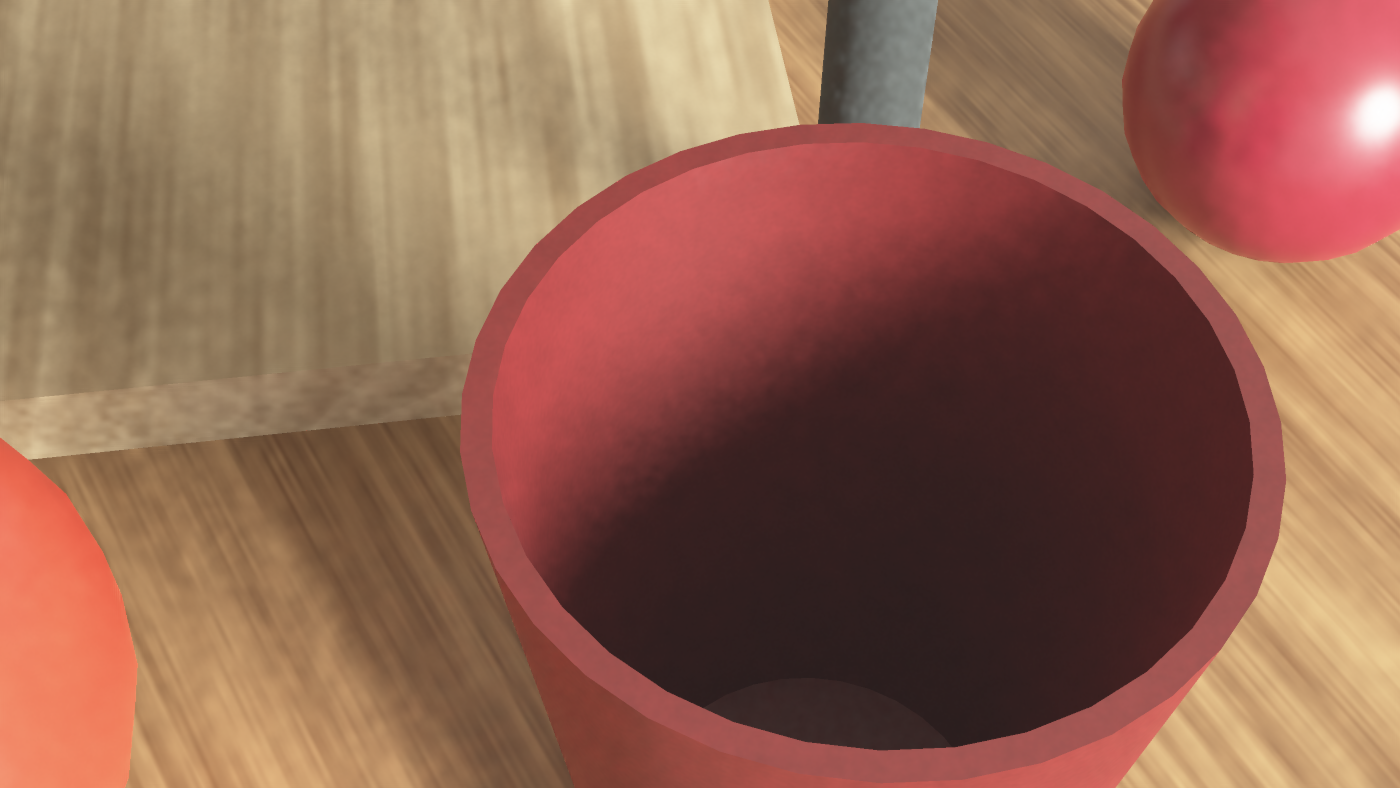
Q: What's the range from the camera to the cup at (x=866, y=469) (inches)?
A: about 9.3 in
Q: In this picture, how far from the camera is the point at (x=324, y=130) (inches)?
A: about 12.6 in
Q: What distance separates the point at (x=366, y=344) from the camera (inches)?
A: about 11.5 in
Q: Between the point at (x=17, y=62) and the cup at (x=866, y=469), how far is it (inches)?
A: about 7.3 in
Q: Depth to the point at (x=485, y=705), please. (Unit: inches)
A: about 10.6 in
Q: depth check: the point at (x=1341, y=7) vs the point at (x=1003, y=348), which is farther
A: the point at (x=1341, y=7)
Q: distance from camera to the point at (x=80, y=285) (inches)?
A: about 11.8 in
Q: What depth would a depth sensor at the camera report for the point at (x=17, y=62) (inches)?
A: about 13.0 in
